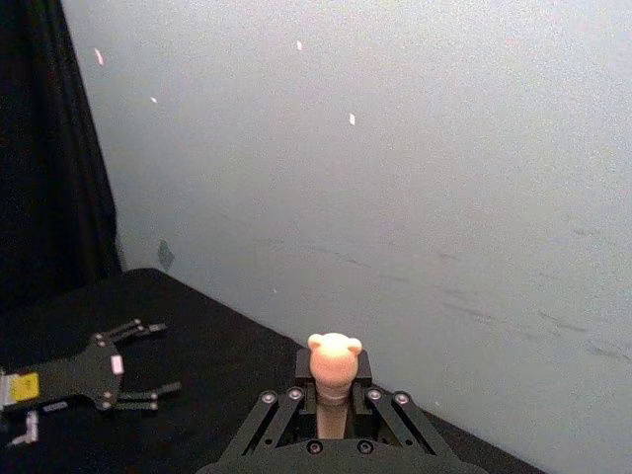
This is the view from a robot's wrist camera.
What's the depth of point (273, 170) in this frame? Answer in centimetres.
56.2 cm or so.
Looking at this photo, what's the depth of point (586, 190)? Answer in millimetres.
About 332 mm.
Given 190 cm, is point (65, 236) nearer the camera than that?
Yep.
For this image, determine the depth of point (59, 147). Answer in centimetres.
I'd estimate 83.4 cm.
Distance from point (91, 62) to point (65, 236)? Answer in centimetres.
Looks like 39.4 cm.
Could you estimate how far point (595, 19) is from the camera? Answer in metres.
I'd estimate 0.294 m.
